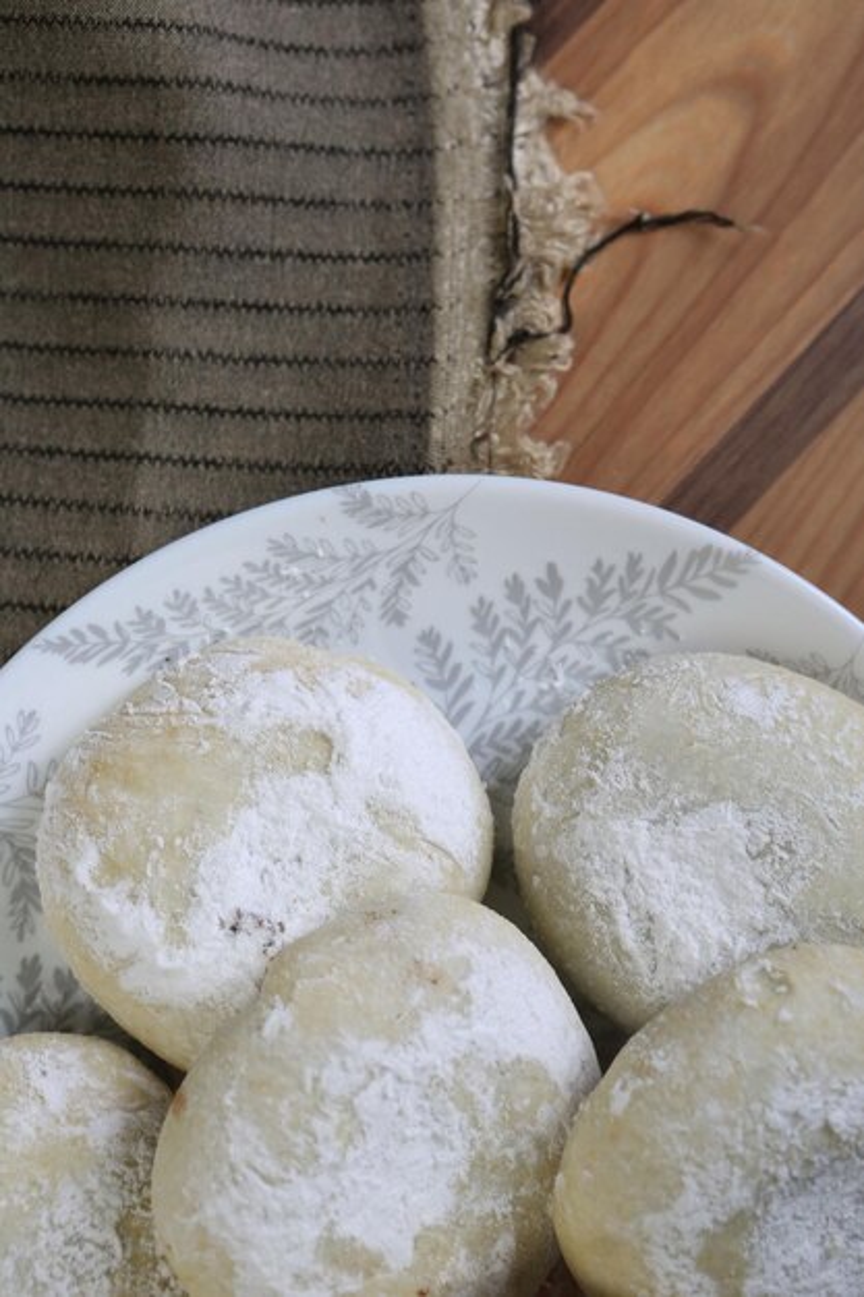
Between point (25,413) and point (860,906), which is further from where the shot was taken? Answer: point (25,413)
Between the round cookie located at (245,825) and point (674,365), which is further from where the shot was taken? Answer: point (674,365)
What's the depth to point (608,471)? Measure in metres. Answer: 0.380 m
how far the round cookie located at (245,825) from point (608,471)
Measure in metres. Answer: 0.096 m
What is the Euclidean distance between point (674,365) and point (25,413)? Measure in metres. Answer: 0.110 m
